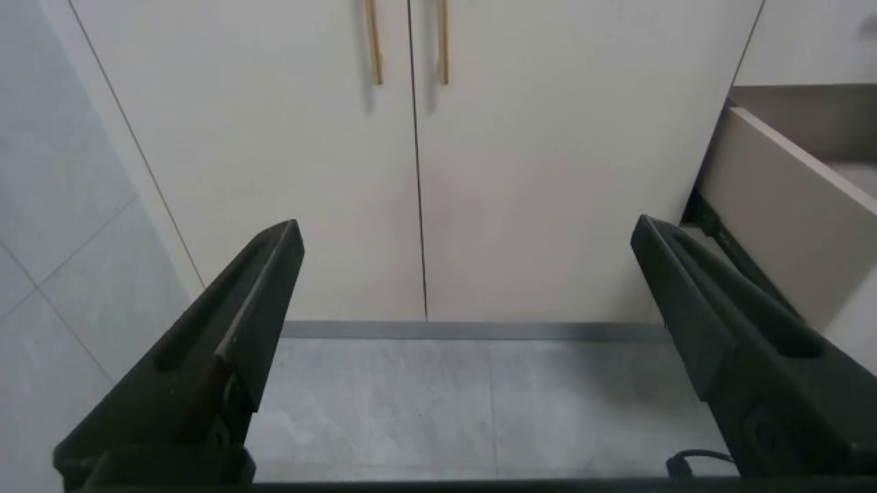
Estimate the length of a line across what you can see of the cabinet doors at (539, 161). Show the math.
True span ≈ 40.3 cm
Edge pixels: (420, 161), (700, 161)
Span in pixels = 700 - 420 = 280 px
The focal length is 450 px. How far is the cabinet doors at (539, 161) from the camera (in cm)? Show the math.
Depth = focal length × true span / span in pixels = 450 × 40.3 / 280 = 64.8 cm
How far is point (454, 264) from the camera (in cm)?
77.4
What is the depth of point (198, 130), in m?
0.624
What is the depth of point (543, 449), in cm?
79.5
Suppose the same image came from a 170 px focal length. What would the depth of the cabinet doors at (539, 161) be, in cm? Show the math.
Depth = focal length × true span / span in pixels = 170 × 40.3 / 280 = 24.5 cm
